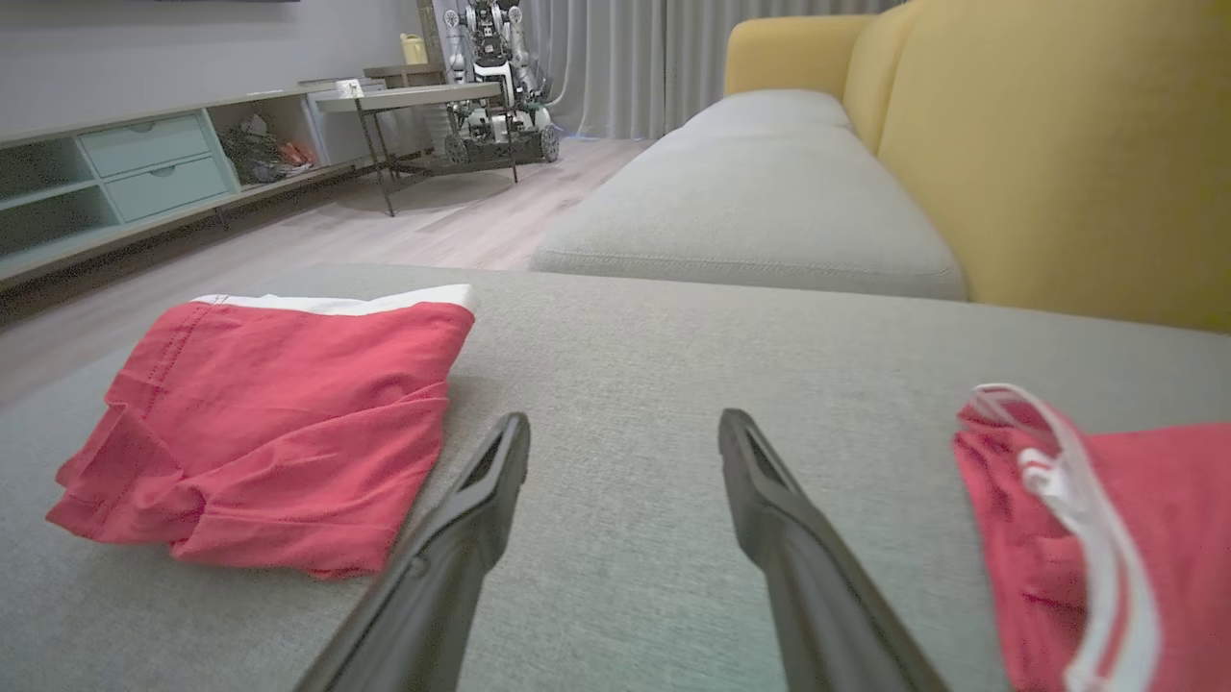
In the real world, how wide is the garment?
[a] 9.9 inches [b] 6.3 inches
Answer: b
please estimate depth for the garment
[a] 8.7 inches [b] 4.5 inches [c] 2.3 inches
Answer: a
